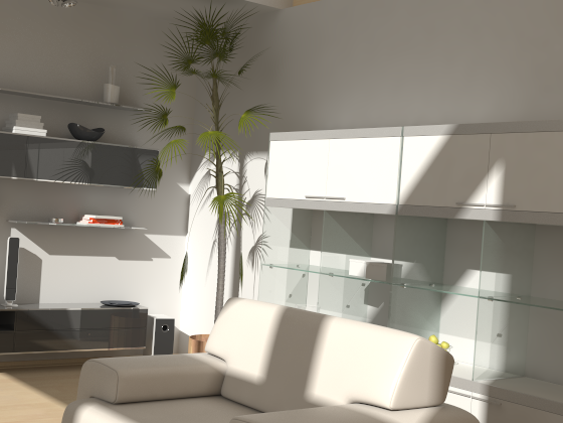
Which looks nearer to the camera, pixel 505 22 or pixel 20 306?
pixel 505 22

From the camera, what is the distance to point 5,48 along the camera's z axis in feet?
20.8

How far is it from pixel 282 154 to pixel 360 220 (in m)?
0.66

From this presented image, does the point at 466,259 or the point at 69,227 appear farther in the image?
the point at 69,227

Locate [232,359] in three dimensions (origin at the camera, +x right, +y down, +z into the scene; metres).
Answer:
(-0.21, 0.64, 3.88)

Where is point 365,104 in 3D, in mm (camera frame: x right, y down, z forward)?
(532, -677, 5638)

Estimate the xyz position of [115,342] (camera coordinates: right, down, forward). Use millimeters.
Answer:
(-1231, 972, 6618)

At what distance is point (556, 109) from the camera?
177 inches

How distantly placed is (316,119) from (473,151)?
181 centimetres

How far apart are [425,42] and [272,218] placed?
1.48 meters

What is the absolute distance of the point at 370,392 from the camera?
126 inches

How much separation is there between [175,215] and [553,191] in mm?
3840

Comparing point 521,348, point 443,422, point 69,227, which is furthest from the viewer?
point 69,227

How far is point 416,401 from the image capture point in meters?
3.19

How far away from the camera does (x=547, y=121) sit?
404 centimetres

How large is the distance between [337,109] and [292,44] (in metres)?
0.72

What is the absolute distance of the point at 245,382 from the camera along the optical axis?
12.3ft

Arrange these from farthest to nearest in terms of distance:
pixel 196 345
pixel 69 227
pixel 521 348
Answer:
pixel 69 227 → pixel 196 345 → pixel 521 348

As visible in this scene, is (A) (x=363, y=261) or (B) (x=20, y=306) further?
(B) (x=20, y=306)

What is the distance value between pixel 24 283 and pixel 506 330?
363 cm

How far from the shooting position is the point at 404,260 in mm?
4834

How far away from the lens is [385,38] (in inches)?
218

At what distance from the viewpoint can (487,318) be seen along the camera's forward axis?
4.34m
